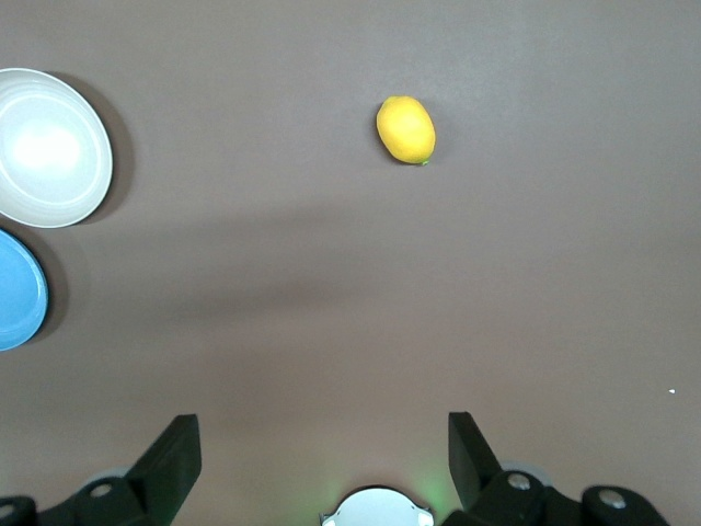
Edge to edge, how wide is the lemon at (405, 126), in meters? 0.067m
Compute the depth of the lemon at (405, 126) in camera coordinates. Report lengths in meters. 0.501m
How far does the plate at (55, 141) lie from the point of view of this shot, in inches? 21.7in
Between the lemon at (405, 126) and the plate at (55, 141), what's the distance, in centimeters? 45.7cm
